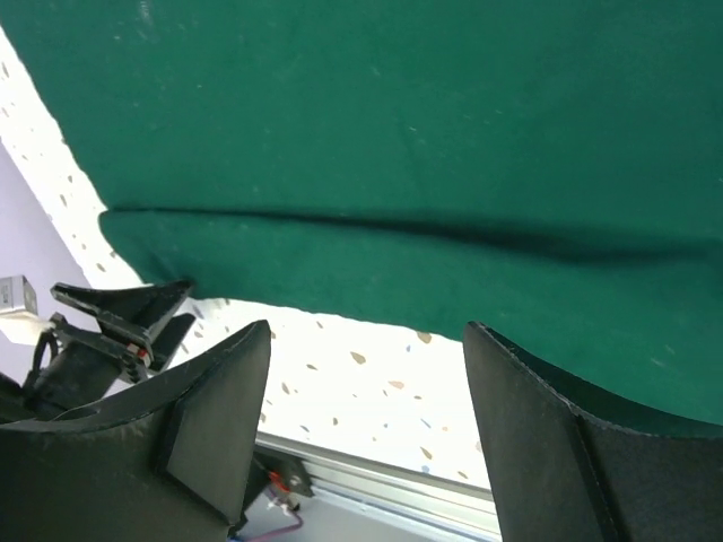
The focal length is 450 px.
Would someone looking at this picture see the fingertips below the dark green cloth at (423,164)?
yes
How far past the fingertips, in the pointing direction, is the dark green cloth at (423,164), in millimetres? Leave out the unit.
158
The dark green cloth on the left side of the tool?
no
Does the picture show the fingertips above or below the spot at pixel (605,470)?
above
